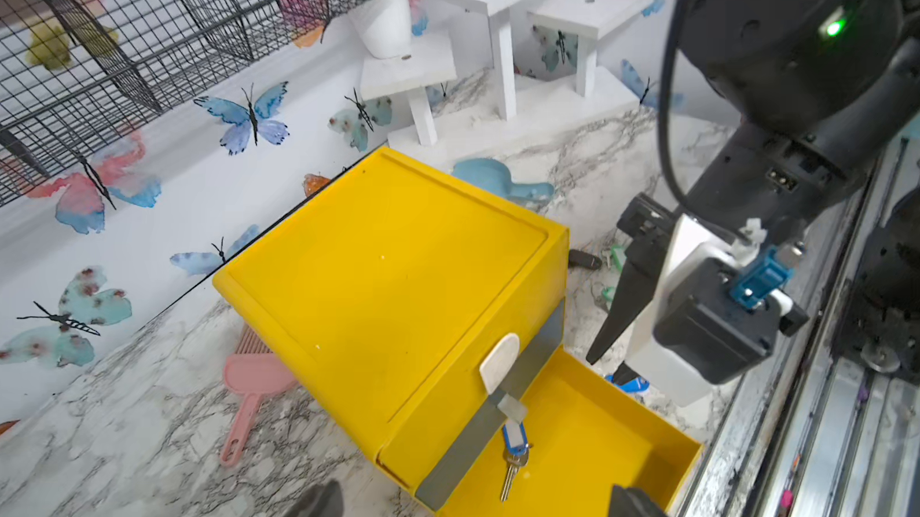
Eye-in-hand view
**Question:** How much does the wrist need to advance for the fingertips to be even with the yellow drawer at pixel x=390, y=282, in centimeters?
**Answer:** 17.5 centimeters

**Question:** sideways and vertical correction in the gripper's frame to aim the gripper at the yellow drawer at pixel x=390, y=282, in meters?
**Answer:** left 0.055 meters, then down 0.033 meters

